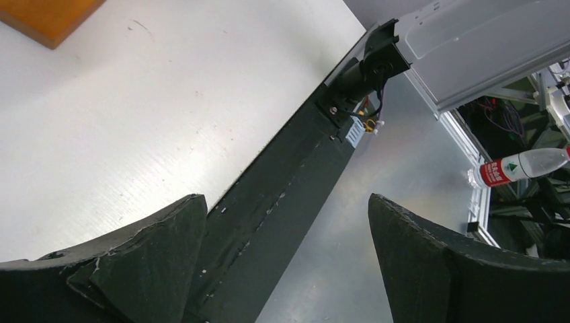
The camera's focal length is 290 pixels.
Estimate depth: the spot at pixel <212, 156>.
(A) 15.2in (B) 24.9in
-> A
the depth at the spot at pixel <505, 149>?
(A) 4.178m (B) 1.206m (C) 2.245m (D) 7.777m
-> C
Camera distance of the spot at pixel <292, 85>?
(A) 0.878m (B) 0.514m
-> B
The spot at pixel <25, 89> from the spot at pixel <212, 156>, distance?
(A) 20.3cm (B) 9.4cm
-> A
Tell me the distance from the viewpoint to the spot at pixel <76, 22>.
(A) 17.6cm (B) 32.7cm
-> B
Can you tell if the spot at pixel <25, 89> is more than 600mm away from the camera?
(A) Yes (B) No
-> B
